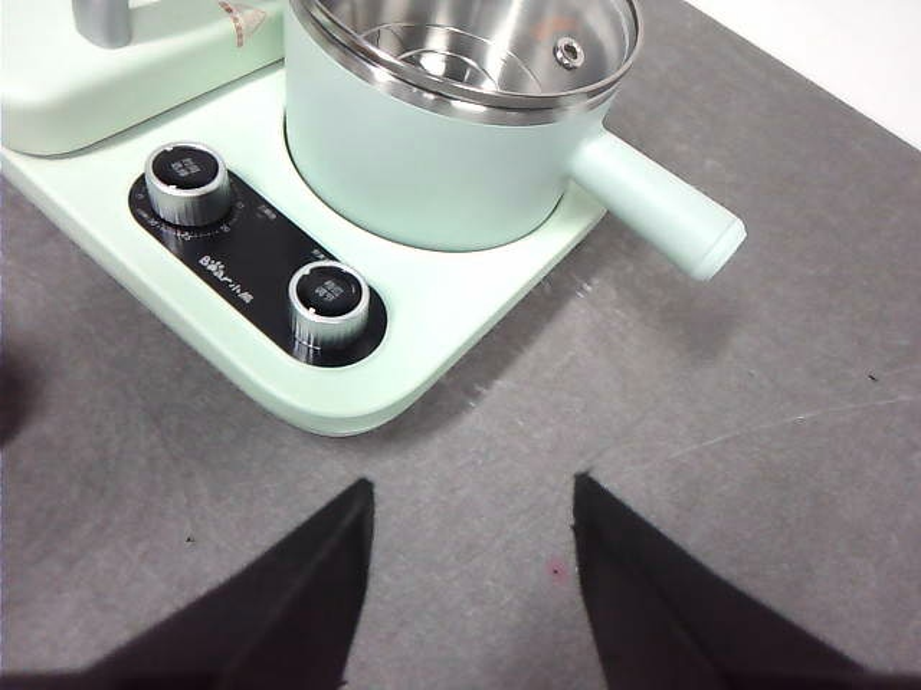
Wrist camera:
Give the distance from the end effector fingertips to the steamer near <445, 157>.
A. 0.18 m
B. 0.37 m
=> A. 0.18 m
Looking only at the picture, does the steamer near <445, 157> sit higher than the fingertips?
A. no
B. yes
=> B. yes
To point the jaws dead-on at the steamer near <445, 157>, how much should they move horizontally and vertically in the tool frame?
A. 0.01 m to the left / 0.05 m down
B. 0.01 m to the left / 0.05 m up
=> B. 0.01 m to the left / 0.05 m up
